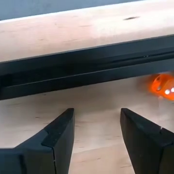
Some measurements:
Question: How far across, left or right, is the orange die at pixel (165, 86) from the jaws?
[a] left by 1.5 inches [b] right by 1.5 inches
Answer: b

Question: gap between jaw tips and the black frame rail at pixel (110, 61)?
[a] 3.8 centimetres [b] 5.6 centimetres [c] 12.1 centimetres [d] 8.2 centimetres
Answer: a

